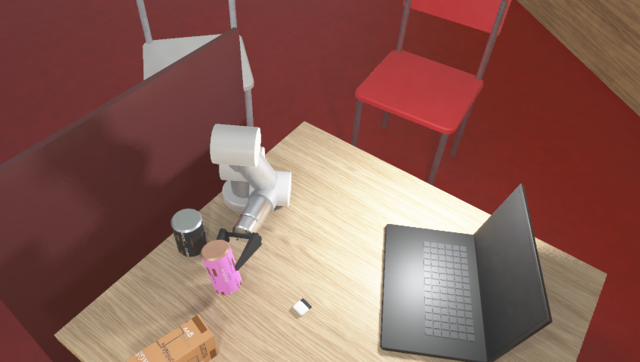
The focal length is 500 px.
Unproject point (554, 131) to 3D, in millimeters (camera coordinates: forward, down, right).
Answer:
(2650, -264, 1250)

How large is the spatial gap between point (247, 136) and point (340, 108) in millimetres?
1597

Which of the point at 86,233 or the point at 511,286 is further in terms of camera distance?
the point at 86,233

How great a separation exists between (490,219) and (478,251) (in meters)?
0.089

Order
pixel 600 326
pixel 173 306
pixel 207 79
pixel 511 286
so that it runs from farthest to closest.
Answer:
pixel 600 326 > pixel 207 79 > pixel 173 306 > pixel 511 286

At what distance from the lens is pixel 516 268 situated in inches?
42.82

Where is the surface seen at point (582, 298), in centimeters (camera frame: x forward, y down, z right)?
(122.7, 29.0, 64.8)

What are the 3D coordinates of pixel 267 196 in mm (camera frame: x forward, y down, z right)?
(1282, 40, -135)

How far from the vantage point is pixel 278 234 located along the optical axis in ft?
4.310

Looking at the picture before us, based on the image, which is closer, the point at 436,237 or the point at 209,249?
the point at 209,249

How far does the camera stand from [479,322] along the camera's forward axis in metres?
1.155

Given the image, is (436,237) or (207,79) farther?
(207,79)

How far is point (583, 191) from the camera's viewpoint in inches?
92.75

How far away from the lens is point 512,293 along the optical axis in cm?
107.5

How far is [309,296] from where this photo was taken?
3.919 ft

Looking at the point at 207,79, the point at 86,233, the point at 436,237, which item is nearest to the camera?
the point at 436,237

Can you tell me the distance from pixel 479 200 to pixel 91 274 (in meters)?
1.636

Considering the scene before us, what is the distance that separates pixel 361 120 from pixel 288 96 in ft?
1.422

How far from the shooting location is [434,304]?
1181 millimetres

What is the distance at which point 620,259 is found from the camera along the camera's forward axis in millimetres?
2099

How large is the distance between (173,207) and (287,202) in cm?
58.3

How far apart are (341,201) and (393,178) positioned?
0.186m

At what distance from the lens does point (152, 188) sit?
5.197 feet
